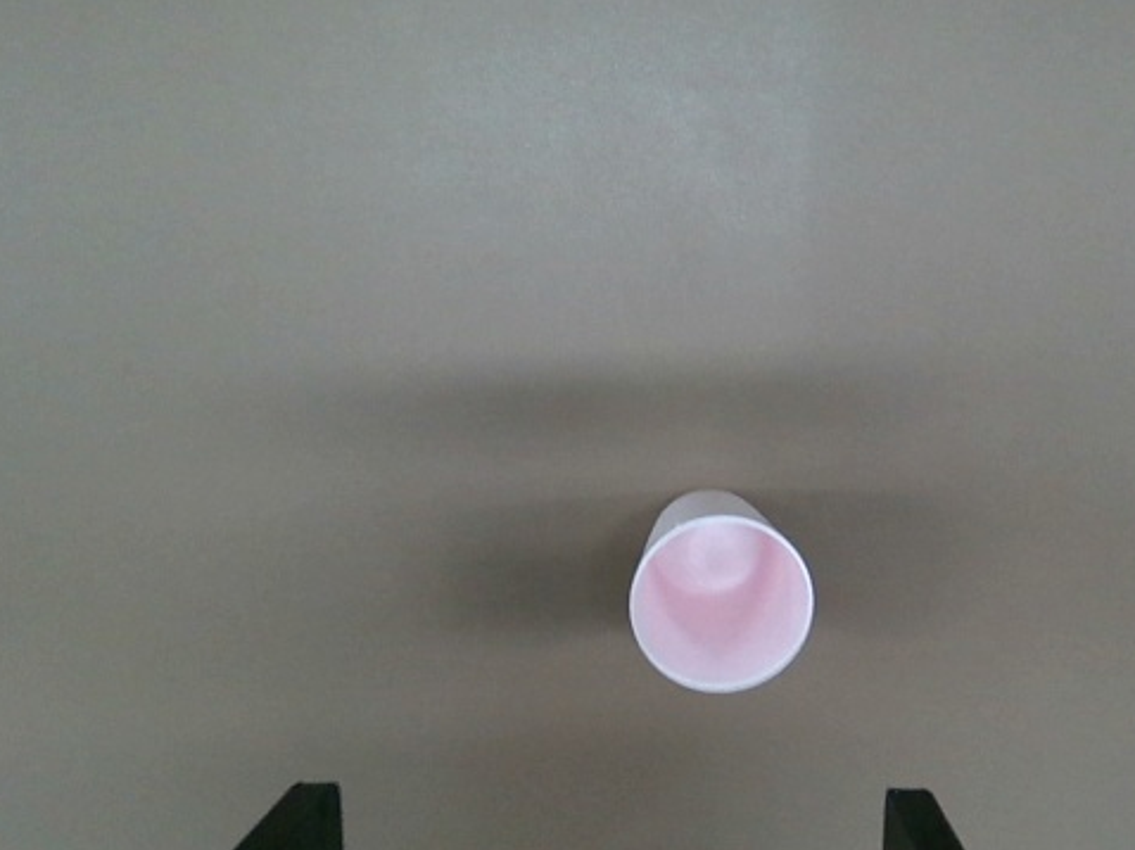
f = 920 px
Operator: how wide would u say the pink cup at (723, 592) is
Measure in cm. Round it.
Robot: 8 centimetres
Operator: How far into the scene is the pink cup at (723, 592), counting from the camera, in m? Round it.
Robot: 0.46 metres
